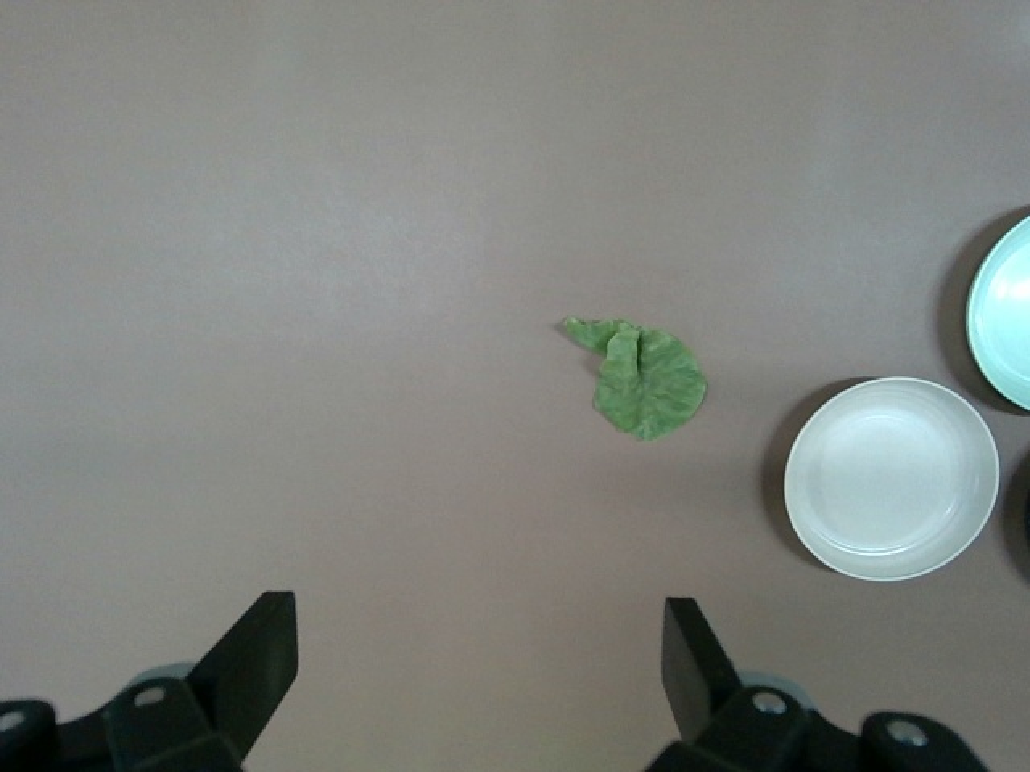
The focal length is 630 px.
- Which border of the frame, left or right, lies furthest from the beige plate at pixel (892, 478)?
= left
- Is a left pan the correct fix for the mint-green plate at pixel (1005, 312) being off-centre?
= no
